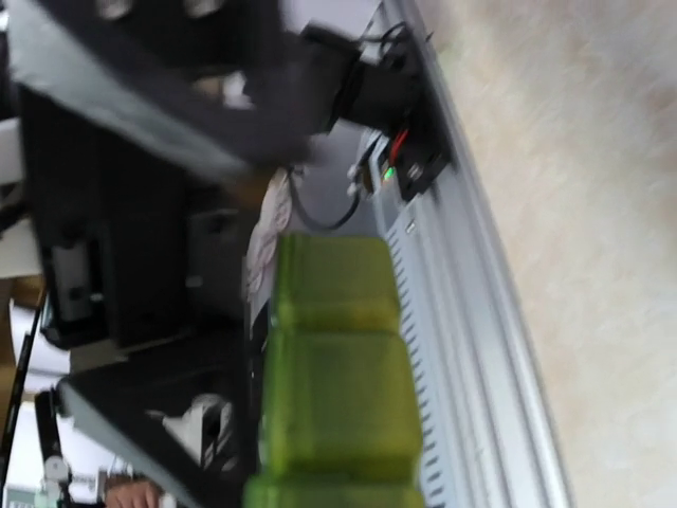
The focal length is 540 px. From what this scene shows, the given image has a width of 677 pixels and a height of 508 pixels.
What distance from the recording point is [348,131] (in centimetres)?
64.4

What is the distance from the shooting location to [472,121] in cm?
41.2

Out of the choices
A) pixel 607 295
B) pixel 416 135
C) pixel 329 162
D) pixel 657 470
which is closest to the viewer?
pixel 657 470

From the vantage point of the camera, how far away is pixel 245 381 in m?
0.163

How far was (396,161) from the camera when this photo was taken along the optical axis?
49.7 cm

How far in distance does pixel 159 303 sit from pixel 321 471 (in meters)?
0.120

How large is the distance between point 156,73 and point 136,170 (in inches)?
2.51

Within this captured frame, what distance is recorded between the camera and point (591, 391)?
26.0cm

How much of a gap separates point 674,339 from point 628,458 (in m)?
0.061

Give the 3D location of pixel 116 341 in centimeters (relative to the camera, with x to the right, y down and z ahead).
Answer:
(-7.1, 2.9, 17.0)

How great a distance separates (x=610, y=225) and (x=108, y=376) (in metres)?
0.251

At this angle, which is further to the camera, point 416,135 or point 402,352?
point 416,135

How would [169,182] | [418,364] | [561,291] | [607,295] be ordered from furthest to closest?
[418,364] → [561,291] → [607,295] → [169,182]

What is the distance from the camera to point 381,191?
1.756ft

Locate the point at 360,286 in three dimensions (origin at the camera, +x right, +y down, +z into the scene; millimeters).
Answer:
(5, 5, 92)

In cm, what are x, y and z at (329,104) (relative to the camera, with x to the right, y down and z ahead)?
(-0.3, -12.8, 45.0)

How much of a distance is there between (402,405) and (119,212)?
4.29 inches

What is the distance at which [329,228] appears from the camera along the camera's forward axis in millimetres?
639

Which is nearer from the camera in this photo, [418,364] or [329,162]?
[418,364]

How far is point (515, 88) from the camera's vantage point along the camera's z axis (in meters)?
0.367

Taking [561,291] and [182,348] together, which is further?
[561,291]

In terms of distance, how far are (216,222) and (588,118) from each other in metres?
0.239

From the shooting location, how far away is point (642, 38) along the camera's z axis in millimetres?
265
